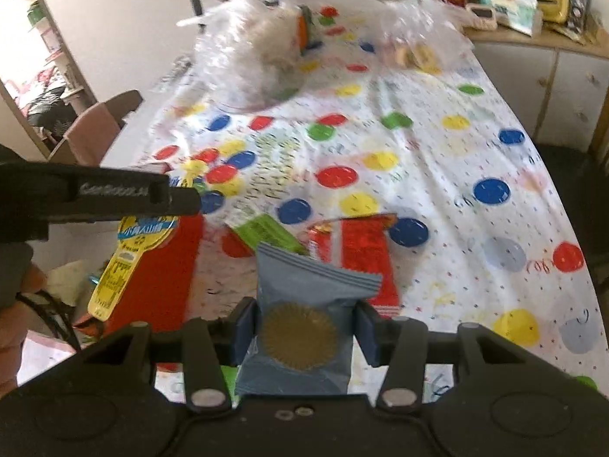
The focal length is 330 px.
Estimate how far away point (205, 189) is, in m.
0.454
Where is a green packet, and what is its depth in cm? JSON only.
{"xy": [252, 226], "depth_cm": 37.1}
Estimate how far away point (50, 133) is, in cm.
242.5
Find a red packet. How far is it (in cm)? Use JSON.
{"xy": [354, 244], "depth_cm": 31.4}
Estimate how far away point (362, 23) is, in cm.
68.2
